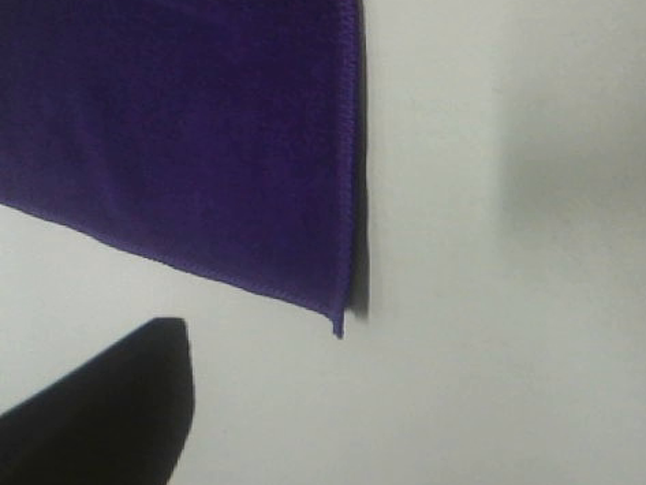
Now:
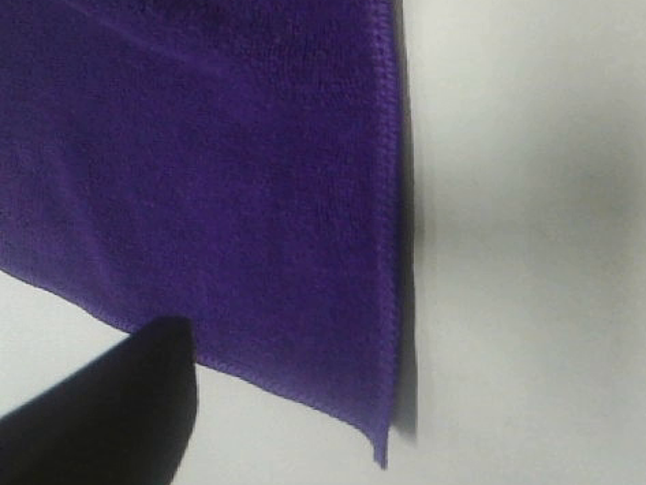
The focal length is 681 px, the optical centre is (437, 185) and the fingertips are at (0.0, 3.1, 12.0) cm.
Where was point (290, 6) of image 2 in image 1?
out of view
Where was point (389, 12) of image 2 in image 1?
out of view
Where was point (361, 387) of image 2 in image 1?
[324, 276]
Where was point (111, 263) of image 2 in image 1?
[120, 193]
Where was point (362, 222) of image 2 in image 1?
[327, 136]
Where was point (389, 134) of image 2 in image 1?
[349, 64]
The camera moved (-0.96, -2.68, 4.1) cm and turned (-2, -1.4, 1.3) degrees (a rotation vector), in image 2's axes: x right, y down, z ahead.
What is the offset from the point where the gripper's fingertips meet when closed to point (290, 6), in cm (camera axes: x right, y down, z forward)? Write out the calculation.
Same point in image 1: out of view, so can't triangulate
Depth ≈ 13.9 cm
Right of the camera = (x − centre x) × depth ÷ focal length = (290 − 437) × 13.9 ÷ 681 = -3.0 cm
Down from the camera = (y − centre y) × depth ÷ focal length = (6 − 185) × 13.9 ÷ 681 = -3.7 cm
Offset = (right, down, depth) − fingertips = (-3.0, -3.7, 13.9) − (0.0, 3.1, 12.0) = (-3.0, -6.8, 1.9) cm
Between the fingers? no
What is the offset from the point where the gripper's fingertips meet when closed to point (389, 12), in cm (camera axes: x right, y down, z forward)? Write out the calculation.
Same point in image 1: out of view, so can't triangulate
Depth ≈ 12.9 cm
Right of the camera = (x − centre x) × depth ÷ focal length = (389 − 437) × 12.9 ÷ 681 = -0.9 cm
Down from the camera = (y − centre y) × depth ÷ focal length = (12 − 185) × 12.9 ÷ 681 = -3.3 cm
Offset = (right, down, depth) − fingertips = (-0.9, -3.3, 12.9) − (0.0, 3.1, 12.0) = (-0.9, -6.4, 0.9) cm
Between the fingers? no
